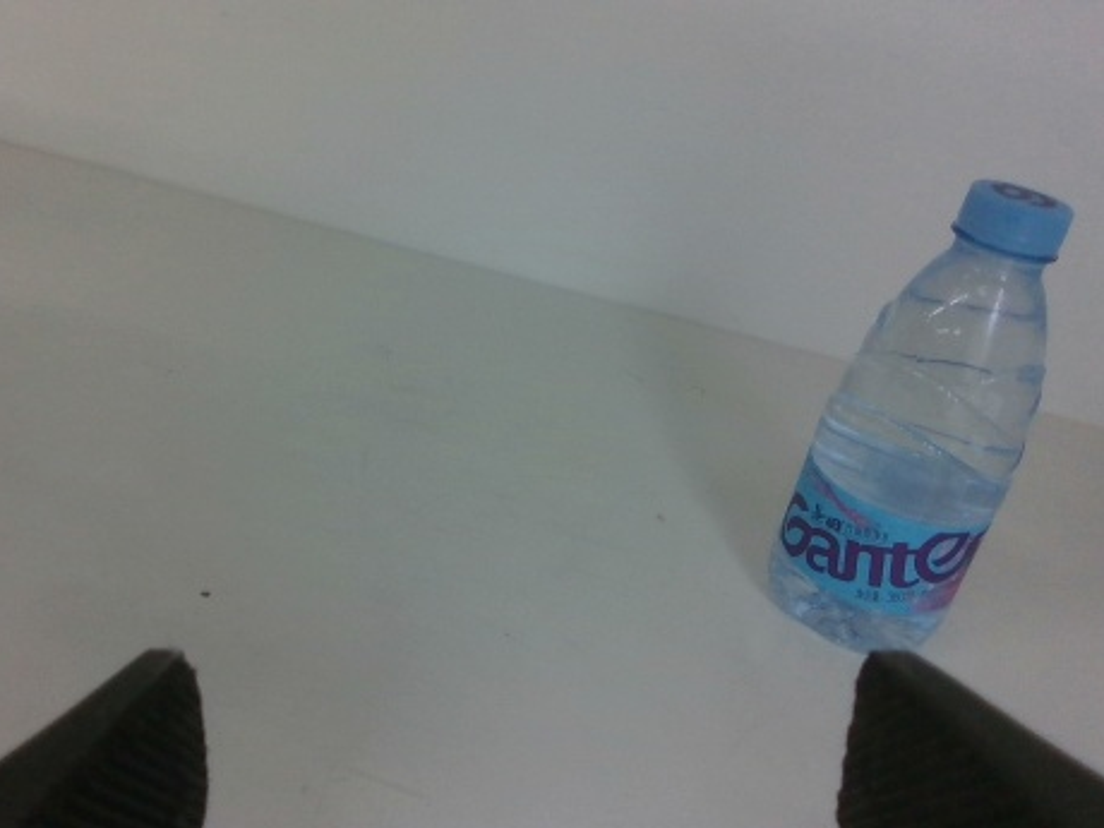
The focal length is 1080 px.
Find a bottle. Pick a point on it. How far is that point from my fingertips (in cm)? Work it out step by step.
Where the fingertips would meet: at (535, 720), depth ≈ 11.9 cm
Bottle: at (915, 454), depth ≈ 35.3 cm
Forward = object depth − fingertip depth = 35.3 − 11.9 = 23.4 cm
Right of the fingertips ≈ 13.6 cm
Down from the fingertips ≈ -2.4 cm
Straight-line distance = √(forward² + right² + down²) = √(23.4² + 13.6² + (-2.4)²) = 27.2 cm
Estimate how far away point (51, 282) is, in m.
0.548
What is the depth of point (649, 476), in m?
0.481
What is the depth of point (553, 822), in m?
0.311
